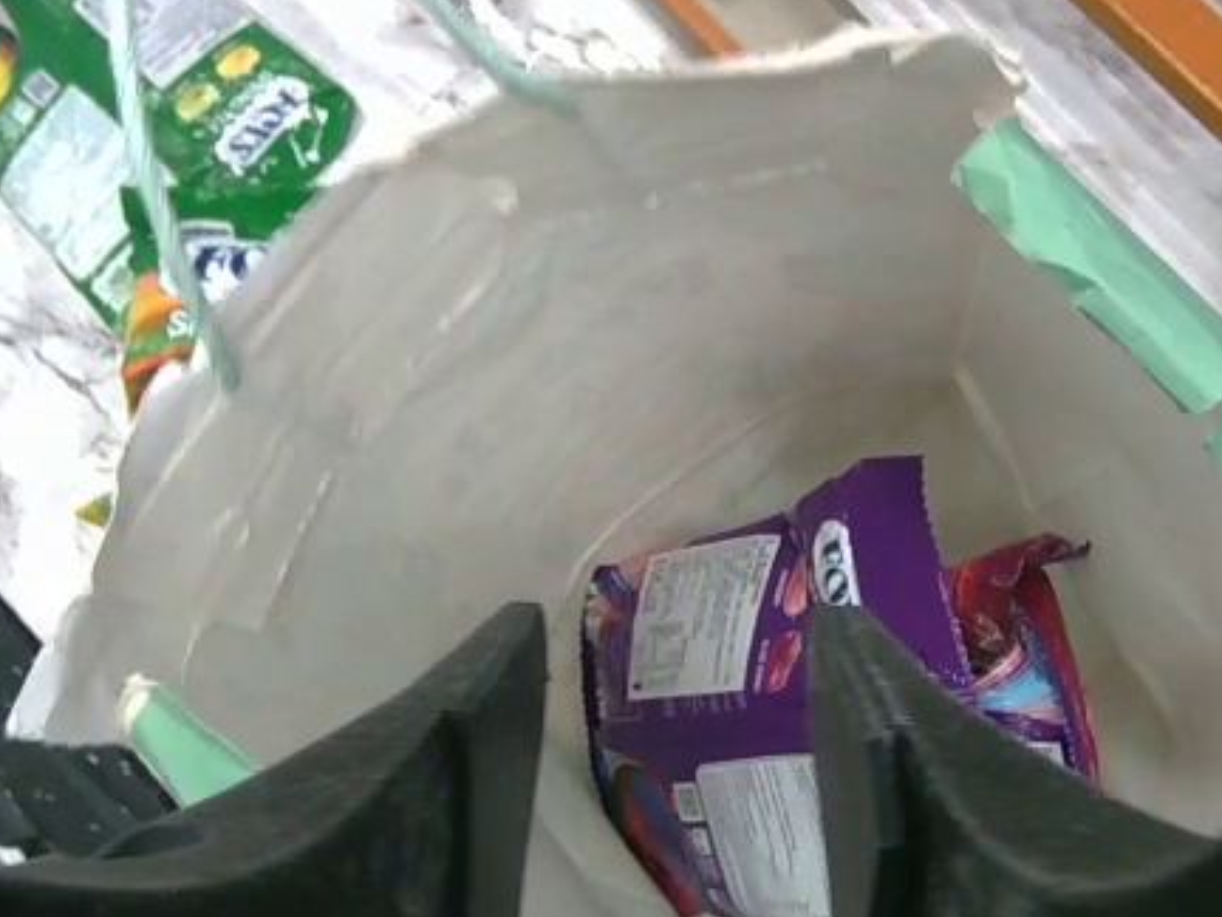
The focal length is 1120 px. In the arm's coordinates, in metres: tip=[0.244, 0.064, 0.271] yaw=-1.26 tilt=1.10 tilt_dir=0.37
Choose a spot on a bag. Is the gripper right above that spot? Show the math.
Bag: pixel (564, 341)
Going straight down, the gripper lands at: (766, 679)
Offset right in the image ≈ -0.036 m
Offset up in the image ≈ 0.068 m
Image right, in the arm's axes = (cos(yaw), sin(yaw)) = (cos(-1.26), sin(-1.26)) = (0.306, -0.952)
Image up, in the arm's axes = (-sin(yaw), cos(yaw)) = (0.952, 0.306)
Move = offset right * image right + offset up * image up = -0.036 * (0.306, -0.952) + 0.068 * (0.952, 0.306) = (0.054, 0.055) m
Target = tip + move = (0.244, 0.064) + (0.054, 0.055) = (0.298, 0.119) m
Distance to move = sqrt(0.054^2 + 0.055^2) = 0.077 m
Lined up (within 0.02 m)? 0.077 >= 0.02, so no
